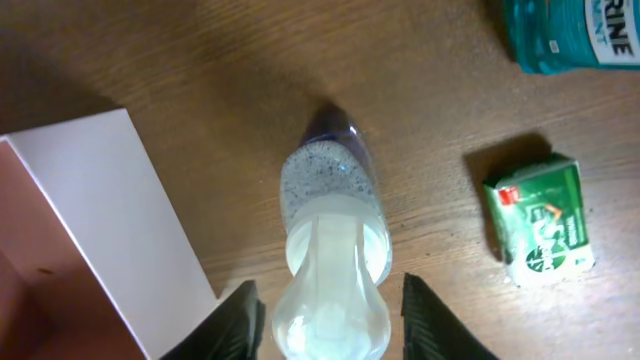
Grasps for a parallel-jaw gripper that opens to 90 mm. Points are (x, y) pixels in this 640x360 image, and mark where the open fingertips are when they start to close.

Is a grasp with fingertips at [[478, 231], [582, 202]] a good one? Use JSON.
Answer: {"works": true}

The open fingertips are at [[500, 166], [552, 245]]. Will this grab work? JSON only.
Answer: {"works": false, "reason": "finger_hits_object"}

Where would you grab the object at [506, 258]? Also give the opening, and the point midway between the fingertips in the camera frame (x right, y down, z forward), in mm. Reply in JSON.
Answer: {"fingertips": [[462, 214], [592, 196]], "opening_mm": 90, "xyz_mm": [153, 20, 237]}

